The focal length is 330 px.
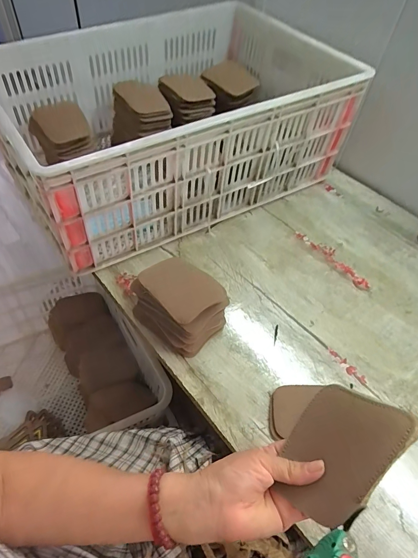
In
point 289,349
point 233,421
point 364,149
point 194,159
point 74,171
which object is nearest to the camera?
point 233,421

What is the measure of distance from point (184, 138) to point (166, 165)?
4.3cm

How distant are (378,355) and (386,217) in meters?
0.362

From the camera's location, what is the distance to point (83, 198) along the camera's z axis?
19.53 inches

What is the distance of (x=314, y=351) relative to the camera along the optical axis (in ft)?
1.682

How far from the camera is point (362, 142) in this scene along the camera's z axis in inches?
42.12

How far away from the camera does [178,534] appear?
0.755 feet

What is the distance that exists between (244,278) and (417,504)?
0.408 meters

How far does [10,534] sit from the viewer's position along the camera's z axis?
22.2 centimetres

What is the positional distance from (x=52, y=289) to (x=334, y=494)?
0.780 meters

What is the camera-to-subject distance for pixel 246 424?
41.6cm

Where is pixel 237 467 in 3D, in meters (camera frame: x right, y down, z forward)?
(0.025, 0.164, 0.259)

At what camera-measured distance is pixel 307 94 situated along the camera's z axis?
0.655 meters

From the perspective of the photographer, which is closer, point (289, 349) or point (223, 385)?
point (223, 385)

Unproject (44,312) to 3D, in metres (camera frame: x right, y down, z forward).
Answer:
(-0.444, 0.099, 0.855)

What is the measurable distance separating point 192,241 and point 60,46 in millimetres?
453

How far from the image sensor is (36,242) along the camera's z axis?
155.8 cm

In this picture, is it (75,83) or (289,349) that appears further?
(75,83)

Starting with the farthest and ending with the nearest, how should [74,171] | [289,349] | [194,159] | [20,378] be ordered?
[20,378] → [194,159] → [289,349] → [74,171]

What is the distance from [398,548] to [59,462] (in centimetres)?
38.1

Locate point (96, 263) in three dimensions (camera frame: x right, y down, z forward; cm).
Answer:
(-20.0, -1.6, 58.8)

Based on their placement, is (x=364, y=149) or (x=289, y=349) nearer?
(x=289, y=349)

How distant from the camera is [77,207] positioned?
496 millimetres
